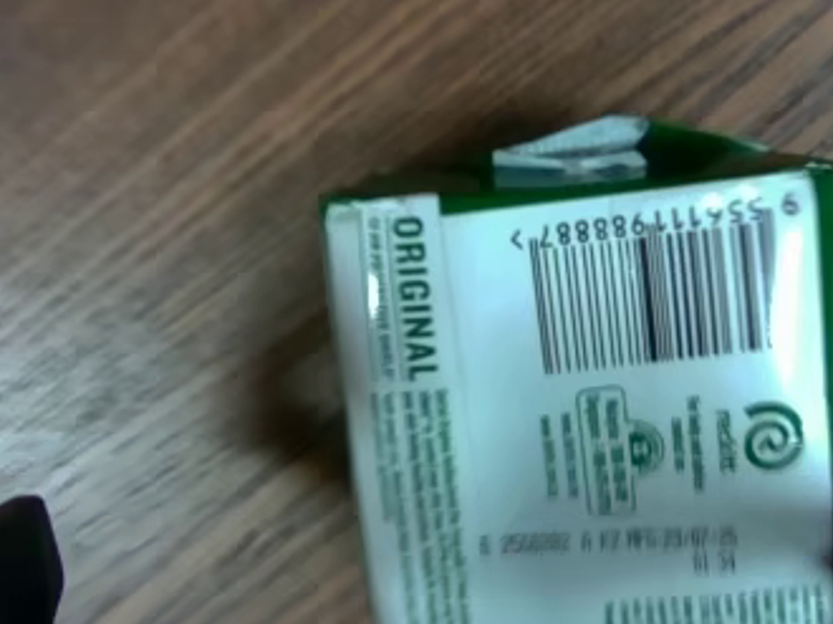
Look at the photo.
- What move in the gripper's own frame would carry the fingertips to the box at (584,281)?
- Looks like 1.2 centimetres right, 3.3 centimetres up and 0.2 centimetres forward.
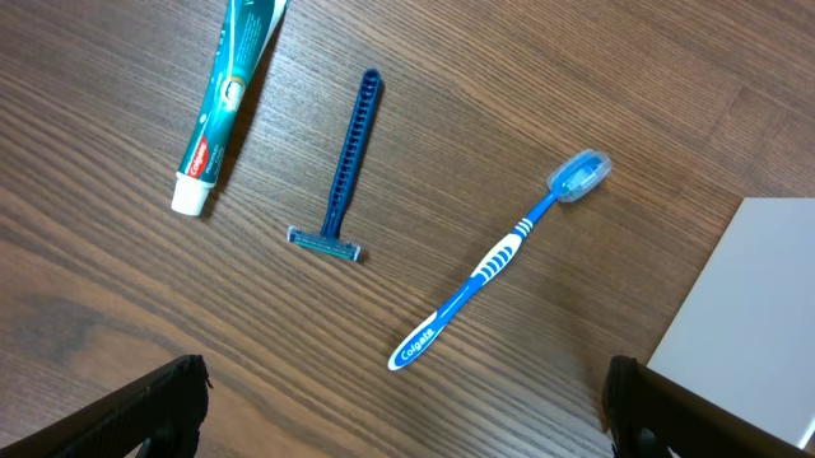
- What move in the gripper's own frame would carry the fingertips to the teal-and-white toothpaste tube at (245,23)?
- Looks like 9.2 centimetres left, 7.5 centimetres up and 18.8 centimetres forward.
